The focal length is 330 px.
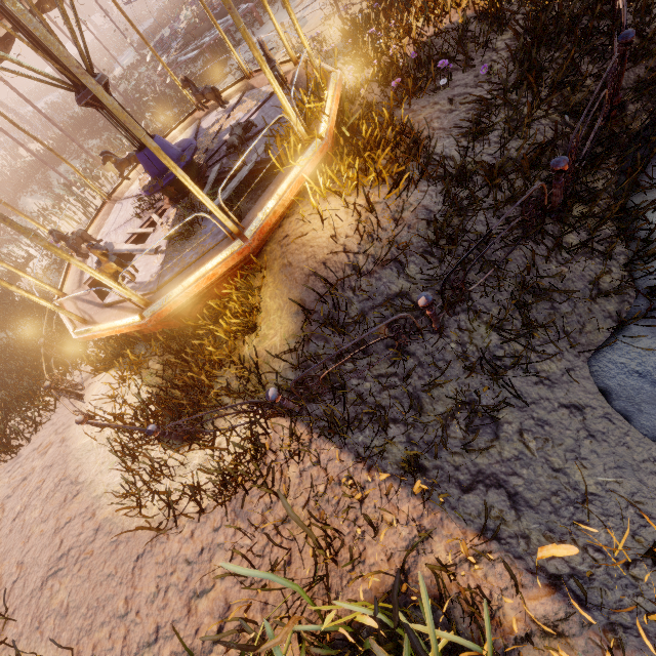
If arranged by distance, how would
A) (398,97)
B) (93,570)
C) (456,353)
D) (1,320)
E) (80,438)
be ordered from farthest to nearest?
(1,320) > (398,97) > (80,438) > (93,570) > (456,353)

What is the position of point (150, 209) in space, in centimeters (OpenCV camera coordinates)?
(-409, -273, 755)

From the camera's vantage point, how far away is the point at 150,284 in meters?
5.86

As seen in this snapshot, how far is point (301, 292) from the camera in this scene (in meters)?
4.74

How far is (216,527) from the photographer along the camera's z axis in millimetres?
3801

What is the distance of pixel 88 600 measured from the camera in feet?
12.3

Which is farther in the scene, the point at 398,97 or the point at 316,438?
the point at 398,97

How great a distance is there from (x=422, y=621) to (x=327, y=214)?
4.77 metres

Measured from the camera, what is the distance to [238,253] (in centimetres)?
484

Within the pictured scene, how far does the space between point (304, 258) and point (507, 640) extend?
4429mm

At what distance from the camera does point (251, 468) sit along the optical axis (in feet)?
13.5

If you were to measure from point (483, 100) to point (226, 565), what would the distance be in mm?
6760

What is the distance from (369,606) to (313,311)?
3199 millimetres

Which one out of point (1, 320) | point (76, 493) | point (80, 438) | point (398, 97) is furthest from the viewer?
point (1, 320)

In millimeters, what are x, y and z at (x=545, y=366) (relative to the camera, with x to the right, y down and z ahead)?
(2441, 431, 3676)

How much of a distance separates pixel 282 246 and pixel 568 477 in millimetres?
4507

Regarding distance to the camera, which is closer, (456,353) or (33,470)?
(456,353)

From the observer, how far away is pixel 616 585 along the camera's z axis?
236cm

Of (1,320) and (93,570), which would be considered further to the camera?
(1,320)

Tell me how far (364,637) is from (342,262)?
3882mm

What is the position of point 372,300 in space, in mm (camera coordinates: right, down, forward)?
(562, -342, 4133)

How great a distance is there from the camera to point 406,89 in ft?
21.9

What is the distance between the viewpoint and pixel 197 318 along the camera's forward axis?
5973mm
